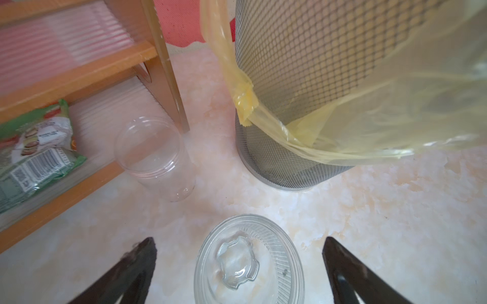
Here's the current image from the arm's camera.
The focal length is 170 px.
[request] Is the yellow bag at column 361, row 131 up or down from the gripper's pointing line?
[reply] Up.
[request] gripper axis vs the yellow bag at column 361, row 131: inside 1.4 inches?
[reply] Nope.
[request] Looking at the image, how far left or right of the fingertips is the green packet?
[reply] Left by 10.3 inches.
